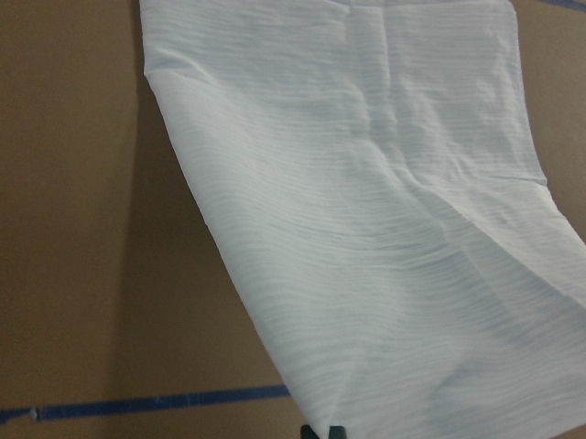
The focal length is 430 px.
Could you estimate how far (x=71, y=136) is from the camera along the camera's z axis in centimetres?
28.4

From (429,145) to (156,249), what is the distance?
0.753 ft

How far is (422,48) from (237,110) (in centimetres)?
17.6

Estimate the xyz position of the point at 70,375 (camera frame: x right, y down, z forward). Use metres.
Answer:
(-0.140, 0.096, 0.267)

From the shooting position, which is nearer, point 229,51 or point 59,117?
point 59,117

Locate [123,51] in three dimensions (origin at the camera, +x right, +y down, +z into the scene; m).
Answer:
(-0.119, -0.120, 0.298)

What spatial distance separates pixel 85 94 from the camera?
28.9cm

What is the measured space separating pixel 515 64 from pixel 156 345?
1.292 feet

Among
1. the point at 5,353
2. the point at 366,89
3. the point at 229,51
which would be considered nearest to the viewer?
the point at 5,353

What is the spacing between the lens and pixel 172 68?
0.982 ft

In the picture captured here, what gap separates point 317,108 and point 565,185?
0.256m

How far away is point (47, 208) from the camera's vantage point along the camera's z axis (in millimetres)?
277

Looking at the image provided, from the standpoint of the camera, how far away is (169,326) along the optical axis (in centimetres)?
28.7

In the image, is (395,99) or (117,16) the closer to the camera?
(117,16)

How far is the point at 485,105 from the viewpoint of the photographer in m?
0.381

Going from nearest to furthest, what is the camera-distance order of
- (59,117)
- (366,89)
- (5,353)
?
(5,353), (59,117), (366,89)

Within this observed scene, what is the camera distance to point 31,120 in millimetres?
279

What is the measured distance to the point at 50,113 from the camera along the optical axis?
28.2cm

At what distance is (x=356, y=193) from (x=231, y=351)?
14.7 cm

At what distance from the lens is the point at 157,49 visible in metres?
0.299

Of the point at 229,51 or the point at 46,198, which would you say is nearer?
the point at 46,198

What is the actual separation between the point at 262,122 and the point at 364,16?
5.18 inches

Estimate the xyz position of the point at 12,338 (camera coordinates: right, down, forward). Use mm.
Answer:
(-173, 72, 261)
